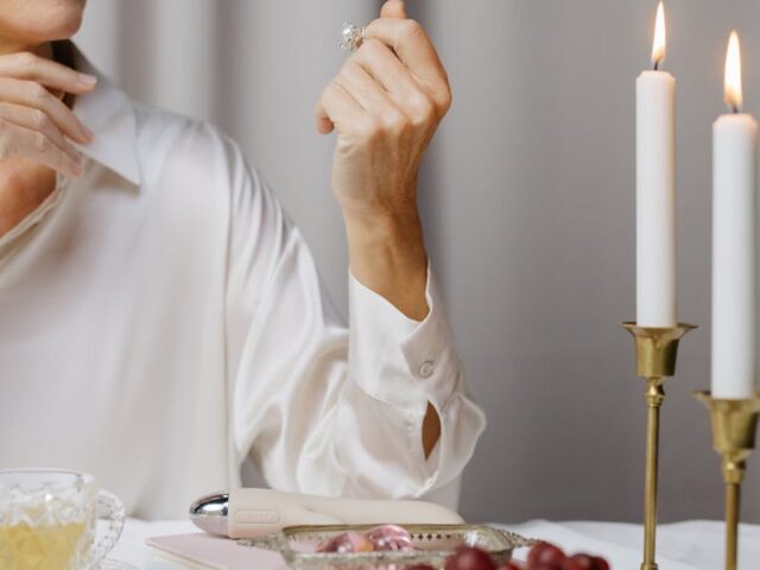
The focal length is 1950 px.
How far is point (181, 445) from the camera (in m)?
1.561
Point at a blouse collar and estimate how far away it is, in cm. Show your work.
Position in the image: (108, 124)
Edges: (75, 46), (135, 184)
Size in the image = sqrt((135 - 75)**2 + (184 - 46)**2) = 150 px
Actual size ~ 12.0 cm
Depth = focal length * actual size / size in the image = 1950 * 12.0 / 150 = 156.0 cm
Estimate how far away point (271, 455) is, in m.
1.540
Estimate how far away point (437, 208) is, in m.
1.633
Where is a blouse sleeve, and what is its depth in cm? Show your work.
Position in the image: (333, 369)
Edges: (233, 172), (425, 493)
Size in the image = sqrt((425 - 233)**2 + (493 - 172)**2) = 374 px
Actual size ~ 28.9 cm
Depth = focal length * actual size / size in the image = 1950 * 28.9 / 374 = 150.7 cm
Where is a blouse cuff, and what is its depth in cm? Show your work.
Position in the image: (400, 350)
Edges: (349, 272), (444, 409)
Size in the image = sqrt((444 - 349)**2 + (409 - 272)**2) = 167 px
Actual size ~ 11.9 cm
Depth = focal length * actual size / size in the image = 1950 * 11.9 / 167 = 139.0 cm
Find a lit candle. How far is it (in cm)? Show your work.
Position in the image: (733, 239)
Edges: (733, 32), (733, 396)
Size in the image = 396 - 32 = 364 px
Actual size ~ 16.9 cm
Depth = focal length * actual size / size in the image = 1950 * 16.9 / 364 = 90.5 cm
